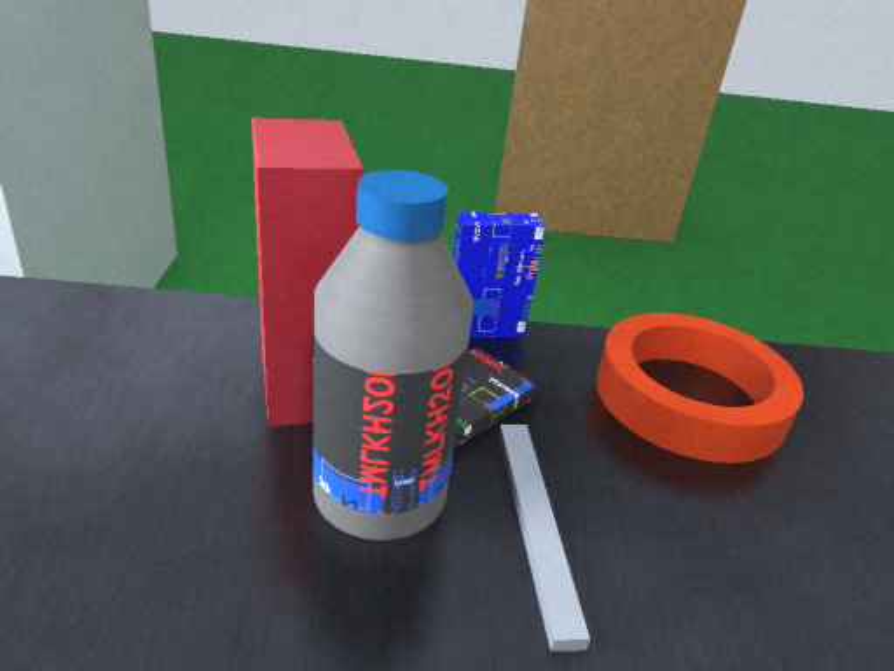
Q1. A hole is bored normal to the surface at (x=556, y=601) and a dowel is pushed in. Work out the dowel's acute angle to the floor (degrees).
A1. 89

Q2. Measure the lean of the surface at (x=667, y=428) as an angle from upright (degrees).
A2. 0

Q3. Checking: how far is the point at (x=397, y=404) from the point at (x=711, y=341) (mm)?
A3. 239

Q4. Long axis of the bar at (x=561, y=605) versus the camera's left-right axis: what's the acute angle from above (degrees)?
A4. 84

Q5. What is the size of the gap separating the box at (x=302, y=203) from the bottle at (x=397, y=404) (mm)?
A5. 18

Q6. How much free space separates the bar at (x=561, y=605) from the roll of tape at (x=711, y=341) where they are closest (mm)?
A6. 54

